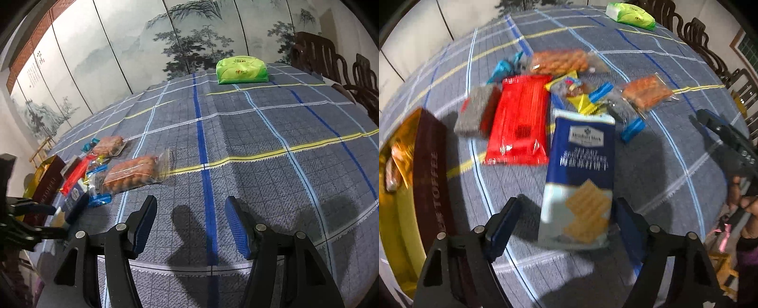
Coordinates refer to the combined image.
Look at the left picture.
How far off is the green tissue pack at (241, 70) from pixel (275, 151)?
Roughly 26.5 cm.
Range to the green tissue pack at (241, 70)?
30.0 cm.
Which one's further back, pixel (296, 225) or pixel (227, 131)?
Pixel (227, 131), by depth.
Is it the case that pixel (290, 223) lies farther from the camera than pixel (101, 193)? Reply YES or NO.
NO
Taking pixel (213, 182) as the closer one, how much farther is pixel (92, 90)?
Pixel (92, 90) is 84.6 cm farther back.
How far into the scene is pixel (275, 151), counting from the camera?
That's 15.2 cm.
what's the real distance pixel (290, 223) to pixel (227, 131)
Roughly 14.8 cm in a straight line.
